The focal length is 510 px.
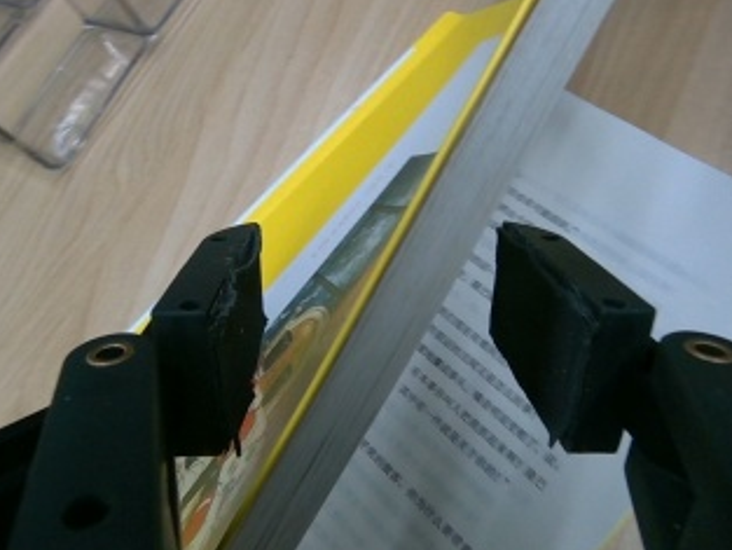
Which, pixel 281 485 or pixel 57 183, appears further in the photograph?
pixel 57 183

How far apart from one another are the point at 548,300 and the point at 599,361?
1.4 cm

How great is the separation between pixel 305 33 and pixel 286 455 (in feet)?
0.660

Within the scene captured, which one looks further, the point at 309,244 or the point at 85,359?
the point at 309,244

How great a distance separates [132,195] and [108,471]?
18.7cm

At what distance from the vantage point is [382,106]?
20.0 cm

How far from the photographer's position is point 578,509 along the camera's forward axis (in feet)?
0.456

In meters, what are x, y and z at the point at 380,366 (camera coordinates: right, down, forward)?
(0.002, 0.016, 0.091)

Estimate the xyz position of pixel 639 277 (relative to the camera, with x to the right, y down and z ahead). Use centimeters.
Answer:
(8.4, 0.1, 15.8)

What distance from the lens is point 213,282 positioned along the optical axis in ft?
0.267

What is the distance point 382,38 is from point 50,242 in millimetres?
168

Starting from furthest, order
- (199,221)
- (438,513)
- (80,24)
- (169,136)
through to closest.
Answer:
1. (80,24)
2. (169,136)
3. (199,221)
4. (438,513)

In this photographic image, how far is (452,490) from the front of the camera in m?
0.147

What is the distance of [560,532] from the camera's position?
0.453 feet

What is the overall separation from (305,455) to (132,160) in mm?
185

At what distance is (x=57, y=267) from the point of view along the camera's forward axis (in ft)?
0.680

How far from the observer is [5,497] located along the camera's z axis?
0.205ft

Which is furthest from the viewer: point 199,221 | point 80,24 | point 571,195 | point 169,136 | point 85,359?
point 80,24

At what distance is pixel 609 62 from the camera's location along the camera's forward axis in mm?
189

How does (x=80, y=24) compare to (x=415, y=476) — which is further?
(x=80, y=24)

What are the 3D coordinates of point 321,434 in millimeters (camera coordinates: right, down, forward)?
(-8, 27, 86)

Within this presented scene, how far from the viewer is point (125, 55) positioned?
248mm

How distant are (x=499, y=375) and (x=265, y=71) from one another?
6.43 inches
